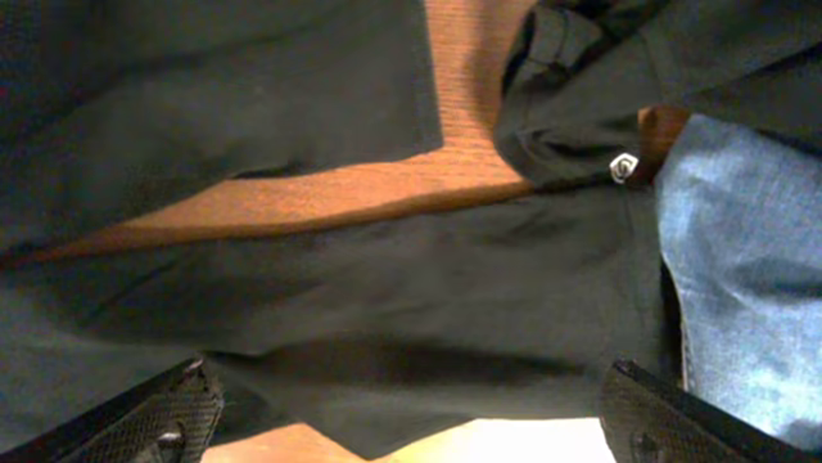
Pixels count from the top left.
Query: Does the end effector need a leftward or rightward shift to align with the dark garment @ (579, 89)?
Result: right
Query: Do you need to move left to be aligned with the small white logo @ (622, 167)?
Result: No
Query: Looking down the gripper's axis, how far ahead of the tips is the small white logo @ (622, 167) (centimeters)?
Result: 15.9
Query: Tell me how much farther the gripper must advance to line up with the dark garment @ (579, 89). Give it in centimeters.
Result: 13.7
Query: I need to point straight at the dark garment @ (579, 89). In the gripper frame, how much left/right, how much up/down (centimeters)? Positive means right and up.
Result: 8.1, 5.0
